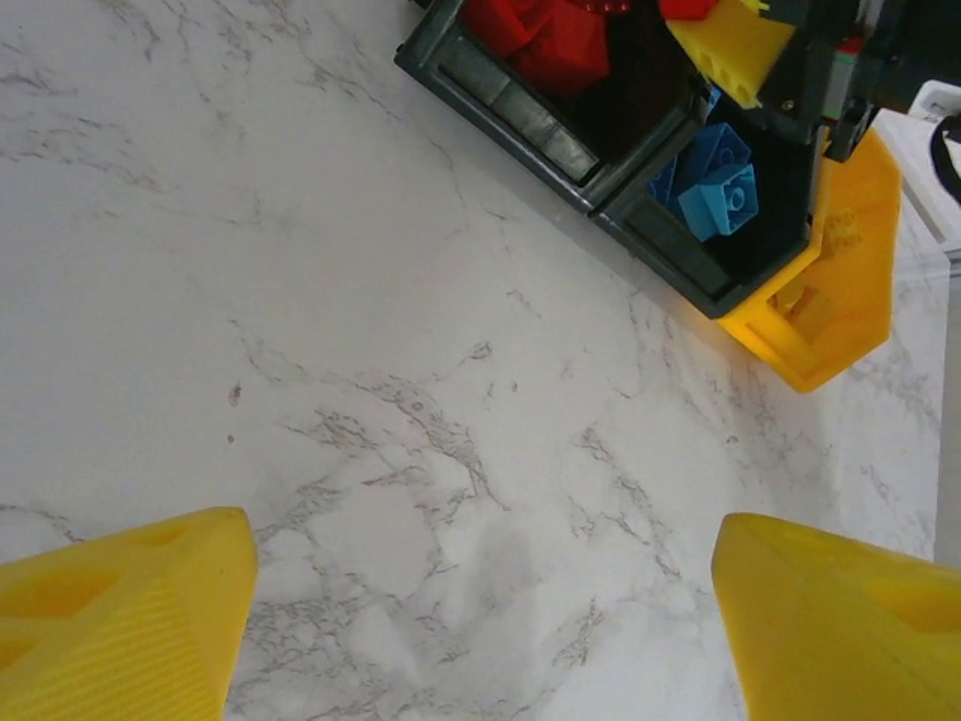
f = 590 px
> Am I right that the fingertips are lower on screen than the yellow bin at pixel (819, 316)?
yes
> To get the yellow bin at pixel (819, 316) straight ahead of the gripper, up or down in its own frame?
down
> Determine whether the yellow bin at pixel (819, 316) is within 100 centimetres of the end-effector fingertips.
yes
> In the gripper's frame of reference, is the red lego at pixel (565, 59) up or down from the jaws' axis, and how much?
5.9 centimetres up
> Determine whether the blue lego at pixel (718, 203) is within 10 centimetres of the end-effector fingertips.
no
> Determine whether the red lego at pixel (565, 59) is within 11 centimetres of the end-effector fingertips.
no
